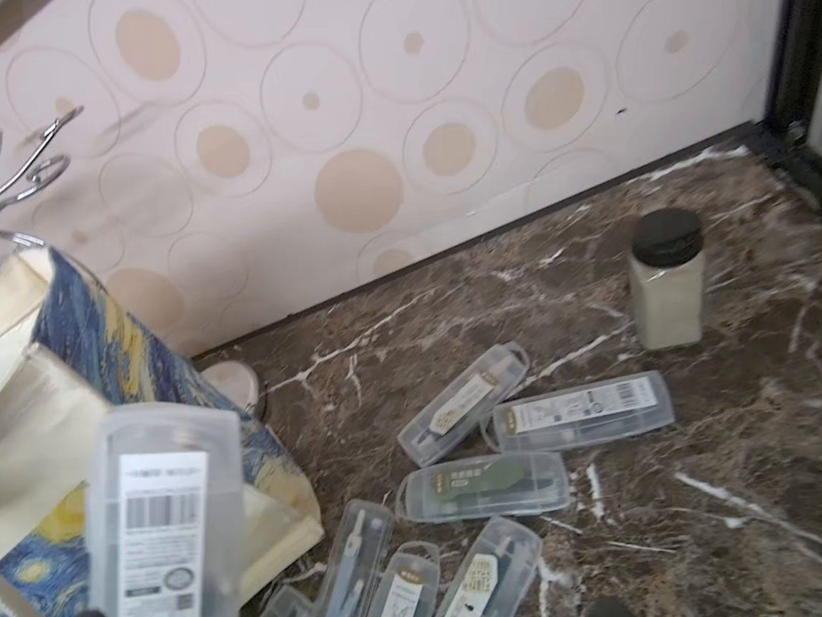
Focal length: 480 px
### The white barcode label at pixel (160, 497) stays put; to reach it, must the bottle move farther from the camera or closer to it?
closer

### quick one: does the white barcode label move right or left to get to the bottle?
right

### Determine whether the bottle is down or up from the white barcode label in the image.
up

